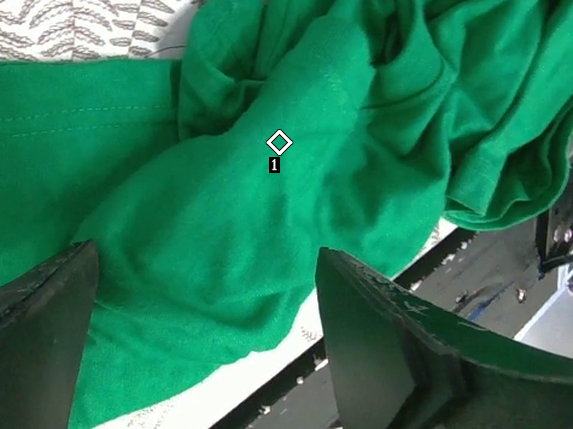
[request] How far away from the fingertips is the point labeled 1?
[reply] Measured from the fingertips, the point labeled 1 is 4.5 cm away.
